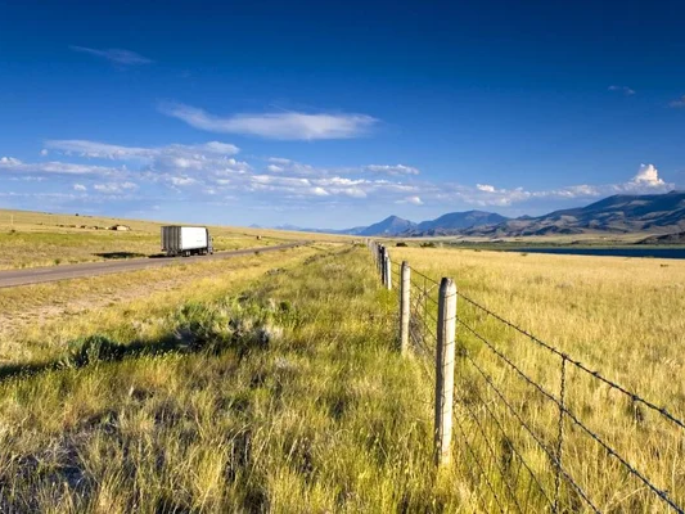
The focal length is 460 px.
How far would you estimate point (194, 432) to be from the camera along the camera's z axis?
4.04 m

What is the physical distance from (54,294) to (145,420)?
19031mm

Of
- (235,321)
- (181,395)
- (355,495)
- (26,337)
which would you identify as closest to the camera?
(355,495)

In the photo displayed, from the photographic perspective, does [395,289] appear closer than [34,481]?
No

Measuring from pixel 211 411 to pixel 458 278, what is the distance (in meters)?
17.8

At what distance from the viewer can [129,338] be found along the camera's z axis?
987 centimetres

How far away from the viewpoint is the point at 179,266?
33568mm

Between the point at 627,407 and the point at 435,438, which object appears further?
the point at 627,407

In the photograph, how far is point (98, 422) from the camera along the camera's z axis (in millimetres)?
4458

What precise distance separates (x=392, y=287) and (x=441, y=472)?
43.5 ft

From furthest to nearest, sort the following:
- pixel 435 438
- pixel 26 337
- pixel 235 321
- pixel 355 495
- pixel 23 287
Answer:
pixel 23 287 > pixel 26 337 > pixel 235 321 > pixel 435 438 > pixel 355 495

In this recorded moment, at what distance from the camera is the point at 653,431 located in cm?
456

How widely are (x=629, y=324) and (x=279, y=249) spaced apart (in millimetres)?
60828

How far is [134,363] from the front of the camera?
6.18m

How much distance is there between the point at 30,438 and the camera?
3872 millimetres

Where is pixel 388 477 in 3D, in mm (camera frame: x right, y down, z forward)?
(325, 1546, 3207)

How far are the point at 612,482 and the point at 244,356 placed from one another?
4.71 metres

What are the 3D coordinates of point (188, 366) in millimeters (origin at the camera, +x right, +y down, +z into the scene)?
(-2088, 1491, 6250)

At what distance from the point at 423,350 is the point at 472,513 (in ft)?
14.6

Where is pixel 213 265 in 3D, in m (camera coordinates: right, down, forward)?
(-10.53, 0.70, 37.79)

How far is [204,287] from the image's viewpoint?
23633 mm

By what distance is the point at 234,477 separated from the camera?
131 inches

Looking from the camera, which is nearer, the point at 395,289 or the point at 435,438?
the point at 435,438
